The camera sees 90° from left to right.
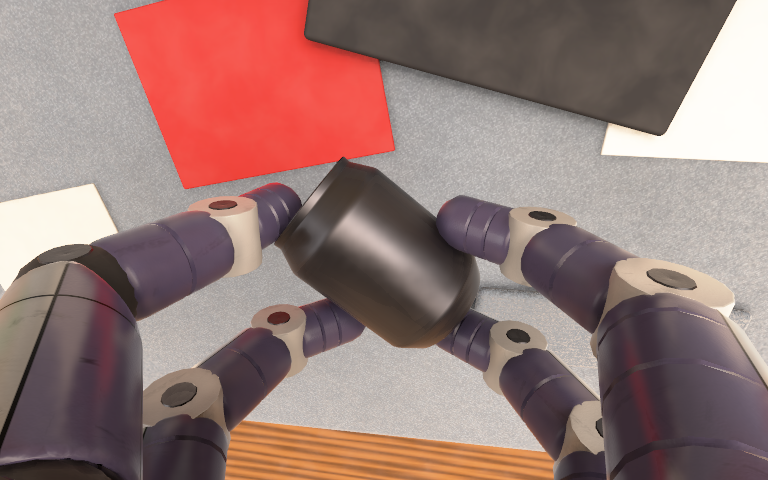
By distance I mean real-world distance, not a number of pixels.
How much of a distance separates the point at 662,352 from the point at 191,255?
132 millimetres

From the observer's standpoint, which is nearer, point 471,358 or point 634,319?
point 634,319

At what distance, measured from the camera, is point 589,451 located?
0.124 meters

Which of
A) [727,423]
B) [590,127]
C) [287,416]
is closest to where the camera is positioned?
[727,423]

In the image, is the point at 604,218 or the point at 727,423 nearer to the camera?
the point at 727,423

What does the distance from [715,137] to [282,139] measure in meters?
0.388

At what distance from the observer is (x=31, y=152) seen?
39.3 cm

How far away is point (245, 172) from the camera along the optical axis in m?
0.380

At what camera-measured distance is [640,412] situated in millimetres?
70

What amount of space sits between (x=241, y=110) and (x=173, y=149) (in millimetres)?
83

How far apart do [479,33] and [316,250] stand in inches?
9.69

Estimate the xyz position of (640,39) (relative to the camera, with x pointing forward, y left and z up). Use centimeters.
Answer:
(30.2, -20.2, 15.8)

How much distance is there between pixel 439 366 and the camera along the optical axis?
462 mm

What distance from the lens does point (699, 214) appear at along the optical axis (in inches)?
14.44

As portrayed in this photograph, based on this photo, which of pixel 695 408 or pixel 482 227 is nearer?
pixel 695 408

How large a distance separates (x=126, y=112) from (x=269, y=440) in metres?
0.477

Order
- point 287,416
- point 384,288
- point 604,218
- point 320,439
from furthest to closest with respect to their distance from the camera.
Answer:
point 320,439
point 287,416
point 604,218
point 384,288

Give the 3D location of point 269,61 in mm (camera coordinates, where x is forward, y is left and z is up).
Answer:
(338, 101, 157)

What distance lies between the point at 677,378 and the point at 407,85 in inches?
12.48

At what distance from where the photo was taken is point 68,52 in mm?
352

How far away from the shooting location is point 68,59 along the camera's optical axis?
1.161 ft

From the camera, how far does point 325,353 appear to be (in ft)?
1.532

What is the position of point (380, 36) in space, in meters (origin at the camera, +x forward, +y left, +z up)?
(0.311, 0.003, 0.165)
